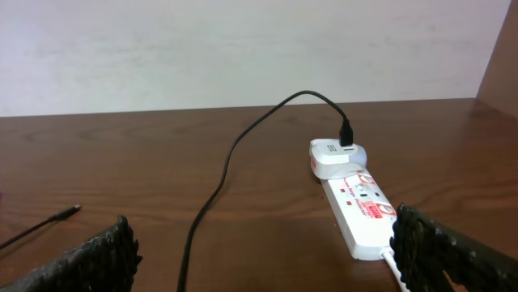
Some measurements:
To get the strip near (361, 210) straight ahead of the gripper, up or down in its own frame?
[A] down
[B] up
A
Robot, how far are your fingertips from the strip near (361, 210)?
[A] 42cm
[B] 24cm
B
